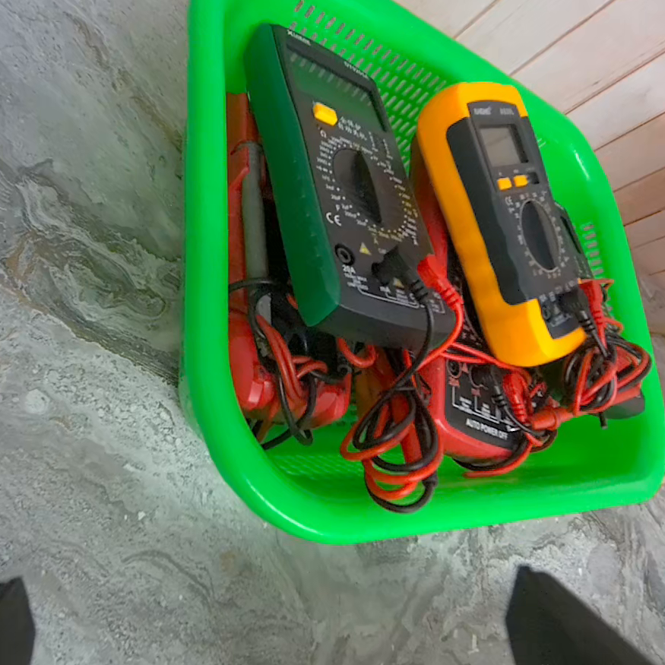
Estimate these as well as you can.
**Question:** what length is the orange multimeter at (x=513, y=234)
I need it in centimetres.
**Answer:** It's 13.7 centimetres long.

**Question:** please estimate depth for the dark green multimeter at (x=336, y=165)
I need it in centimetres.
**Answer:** Estimated at 23.7 centimetres.

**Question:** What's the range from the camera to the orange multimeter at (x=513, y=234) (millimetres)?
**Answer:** Looks like 252 millimetres.

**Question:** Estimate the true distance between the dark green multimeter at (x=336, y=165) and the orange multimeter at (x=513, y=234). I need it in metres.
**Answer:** It comes to 0.095 metres.

